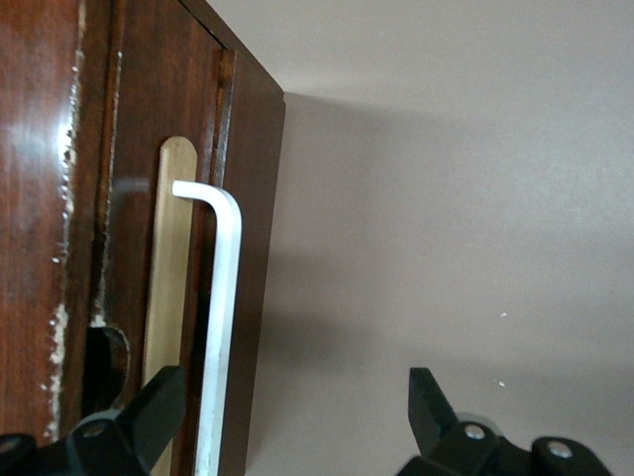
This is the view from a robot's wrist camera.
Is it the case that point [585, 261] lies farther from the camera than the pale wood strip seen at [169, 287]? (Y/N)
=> Y.
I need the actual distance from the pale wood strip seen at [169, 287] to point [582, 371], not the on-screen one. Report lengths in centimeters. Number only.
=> 29.9
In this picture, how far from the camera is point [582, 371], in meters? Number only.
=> 0.287
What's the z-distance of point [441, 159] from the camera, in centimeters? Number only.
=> 30.1
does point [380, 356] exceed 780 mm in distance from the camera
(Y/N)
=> N.
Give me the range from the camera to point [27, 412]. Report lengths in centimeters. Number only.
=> 13.4
